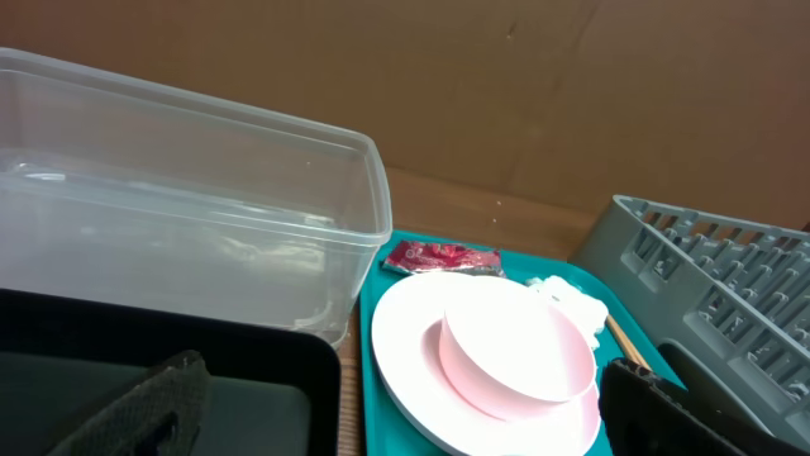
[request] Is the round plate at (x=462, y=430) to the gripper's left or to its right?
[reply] Right.
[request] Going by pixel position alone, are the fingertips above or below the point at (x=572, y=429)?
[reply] Above.
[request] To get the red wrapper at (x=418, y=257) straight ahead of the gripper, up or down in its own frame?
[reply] Down.
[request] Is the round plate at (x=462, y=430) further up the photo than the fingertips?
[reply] No.
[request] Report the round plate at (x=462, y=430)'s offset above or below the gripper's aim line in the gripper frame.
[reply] Down 16.3 centimetres.
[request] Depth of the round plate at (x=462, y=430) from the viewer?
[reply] 26.7 centimetres.
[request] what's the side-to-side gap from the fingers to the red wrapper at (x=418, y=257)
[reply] Right 1.2 centimetres.
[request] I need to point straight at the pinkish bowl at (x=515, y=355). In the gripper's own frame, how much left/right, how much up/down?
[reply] Right 9.2 centimetres; down 17.5 centimetres.
